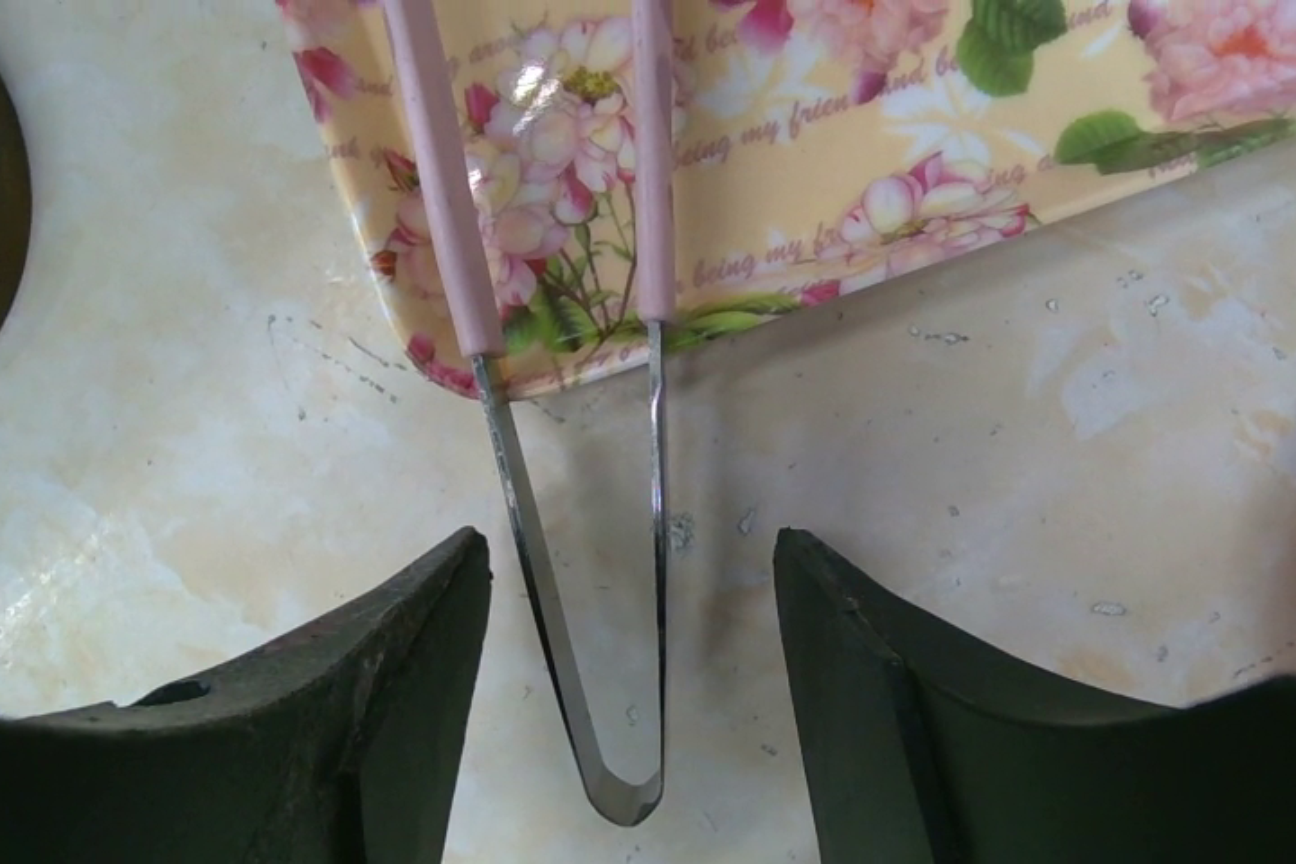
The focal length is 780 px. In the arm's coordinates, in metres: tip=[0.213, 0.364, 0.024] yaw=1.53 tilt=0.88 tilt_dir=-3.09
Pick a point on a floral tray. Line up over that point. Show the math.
Floral tray: at (902, 126)
Going straight down, the gripper lands at: (643, 538)
Gap right in the picture ≈ 0.050 m
Gap up in the picture ≈ 0.079 m
Picture right, in the arm's axes = (cos(yaw), sin(yaw)) = (cos(1.53), sin(1.53)) = (0.041, 0.999)
Picture up, in the arm's axes = (-sin(yaw), cos(yaw)) = (-0.999, 0.041)
Move = gap right × picture right + gap up × picture up = 0.050 × (0.041, 0.999) + 0.079 × (-0.999, 0.041) = (-0.077, 0.053) m
New position = tip + move = (0.213, 0.364) + (-0.077, 0.053) = (0.136, 0.417) m
Length of the move = √((-0.077)² + 0.053²) = 0.093 m
Lined up before moving (within 0.02 m)? 0.093 ≥ 0.02, so no
